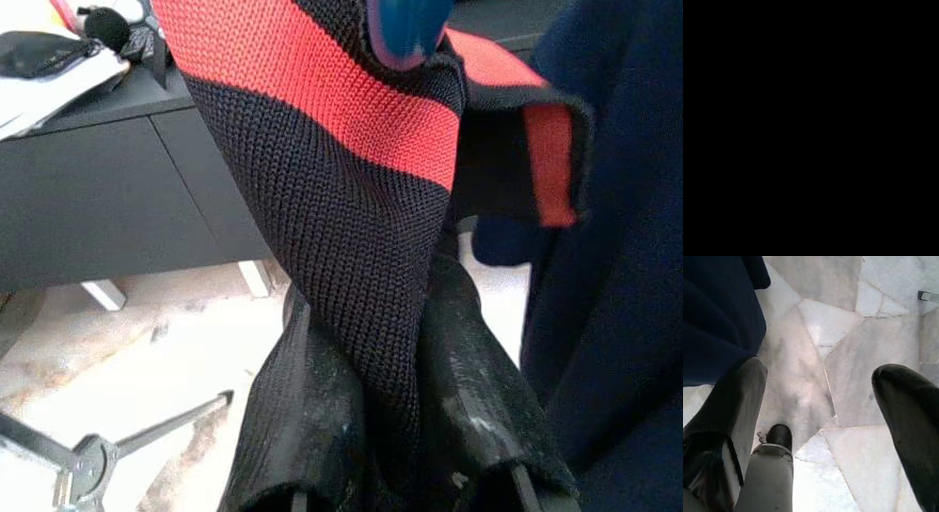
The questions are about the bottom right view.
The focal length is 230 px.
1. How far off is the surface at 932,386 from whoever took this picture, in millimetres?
76 millimetres
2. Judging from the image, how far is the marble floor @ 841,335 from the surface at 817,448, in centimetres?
32.2 centimetres
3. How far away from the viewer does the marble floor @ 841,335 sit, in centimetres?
66.4 centimetres
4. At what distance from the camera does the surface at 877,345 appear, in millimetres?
674 millimetres
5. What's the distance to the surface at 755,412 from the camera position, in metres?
0.086 metres
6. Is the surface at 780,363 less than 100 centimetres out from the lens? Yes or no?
Yes
